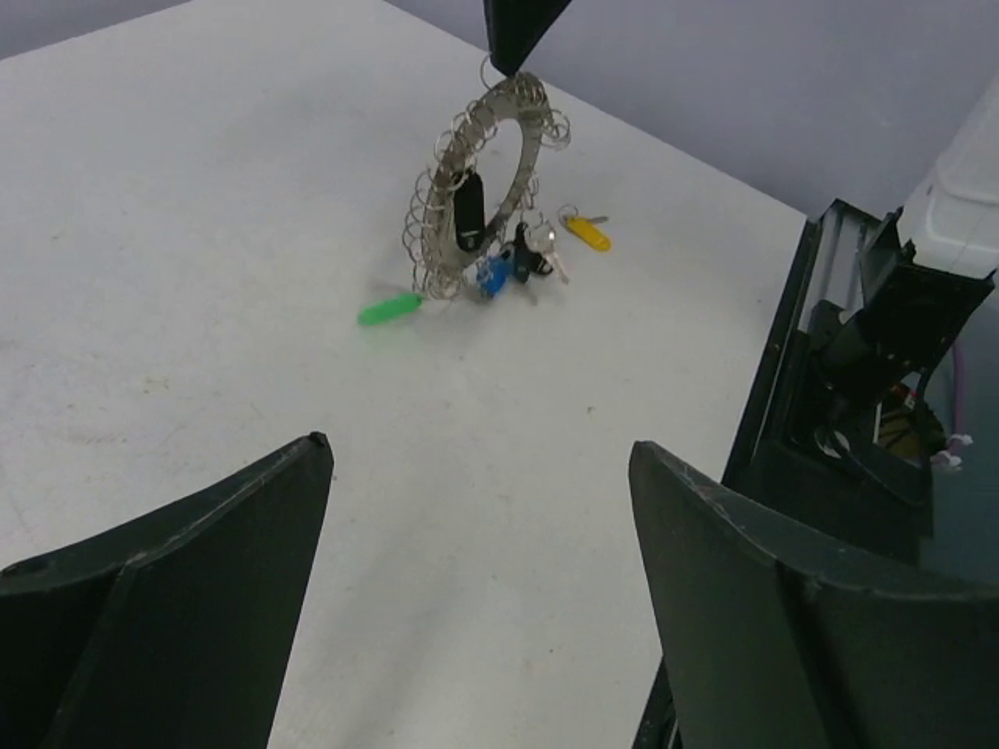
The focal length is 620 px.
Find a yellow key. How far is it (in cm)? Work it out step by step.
Position in the image: (578, 225)
Edge pixels: (568, 217), (609, 249)
Span in the image = √((609 − 568)² + (249 − 217)²) = 52 px
True span ≈ 4.9 cm
Depth = focal length × true span ÷ span in the image = 620 × 4.9 ÷ 52 = 58.4 cm
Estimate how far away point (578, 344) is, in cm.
48.8
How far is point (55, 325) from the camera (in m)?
0.389
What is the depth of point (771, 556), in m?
0.079
